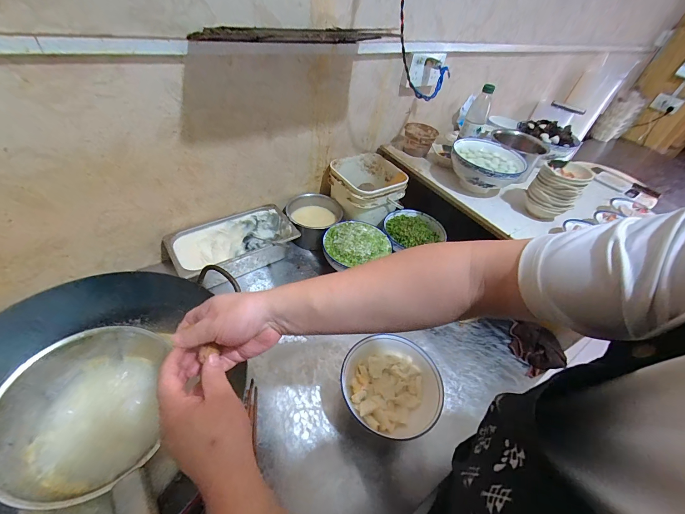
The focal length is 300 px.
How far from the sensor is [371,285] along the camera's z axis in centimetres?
33.2

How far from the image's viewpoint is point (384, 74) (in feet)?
2.744

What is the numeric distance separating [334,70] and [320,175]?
30.1cm

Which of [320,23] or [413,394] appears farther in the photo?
[320,23]

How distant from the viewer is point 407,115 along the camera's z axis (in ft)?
3.399

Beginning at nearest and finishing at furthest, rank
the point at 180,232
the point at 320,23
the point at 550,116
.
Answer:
the point at 320,23, the point at 180,232, the point at 550,116

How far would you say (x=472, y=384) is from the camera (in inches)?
27.34

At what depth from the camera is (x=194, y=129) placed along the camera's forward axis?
675 mm

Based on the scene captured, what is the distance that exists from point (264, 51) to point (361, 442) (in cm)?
84.1

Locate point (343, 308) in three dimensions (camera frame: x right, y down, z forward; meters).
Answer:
(0.001, 0.059, 0.339)

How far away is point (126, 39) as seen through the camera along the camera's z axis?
0.517 m

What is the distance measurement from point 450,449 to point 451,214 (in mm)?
656

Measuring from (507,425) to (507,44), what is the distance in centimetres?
137.6

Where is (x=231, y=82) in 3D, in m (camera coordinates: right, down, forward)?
(-0.245, -0.384, 0.655)

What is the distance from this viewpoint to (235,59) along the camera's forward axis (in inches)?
24.72

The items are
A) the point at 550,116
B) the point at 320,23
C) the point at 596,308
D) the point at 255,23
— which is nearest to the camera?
the point at 596,308

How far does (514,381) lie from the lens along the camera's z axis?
0.715 m

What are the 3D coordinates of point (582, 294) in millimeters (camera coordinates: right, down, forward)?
(204, 32, 253)

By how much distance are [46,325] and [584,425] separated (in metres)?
0.709

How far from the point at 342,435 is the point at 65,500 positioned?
412 millimetres

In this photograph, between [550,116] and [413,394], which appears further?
[550,116]

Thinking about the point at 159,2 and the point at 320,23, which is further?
the point at 320,23

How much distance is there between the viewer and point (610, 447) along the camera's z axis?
21.5cm
